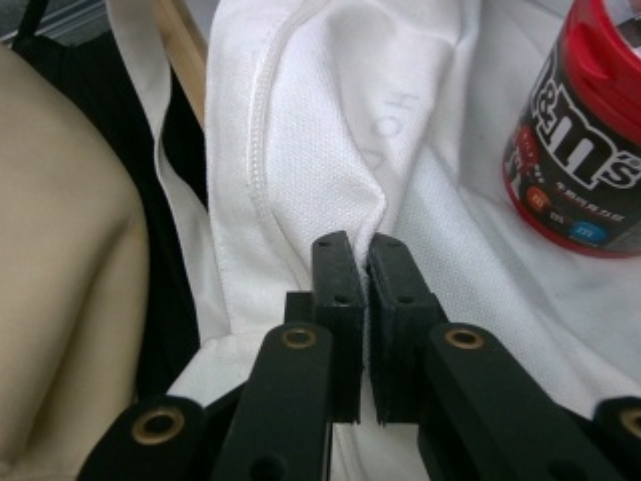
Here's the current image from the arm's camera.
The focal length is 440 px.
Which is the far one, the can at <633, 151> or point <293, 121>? Point <293, 121>
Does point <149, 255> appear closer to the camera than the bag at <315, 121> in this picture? No
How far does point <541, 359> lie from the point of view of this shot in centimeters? 10.3 cm
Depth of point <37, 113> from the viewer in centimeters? 24.2 cm
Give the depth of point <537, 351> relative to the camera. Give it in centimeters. 10.4 cm
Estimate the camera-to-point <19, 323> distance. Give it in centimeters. 18.4 cm
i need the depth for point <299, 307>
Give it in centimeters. 8.7 cm
